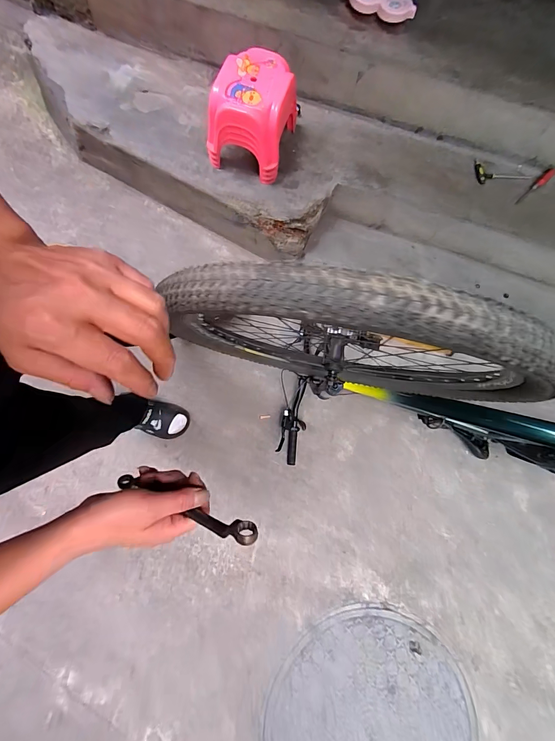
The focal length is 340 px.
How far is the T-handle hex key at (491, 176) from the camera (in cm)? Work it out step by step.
Edges: (473, 163), (532, 179)
Actual span ≈ 22.2 cm
Apparent span = sqrt((532 - 473)^2 + (179 - 163)^2) = 61 px
Distance = focal length * actual span / apparent span = 340 * 22.2 / 61 = 123.7 cm
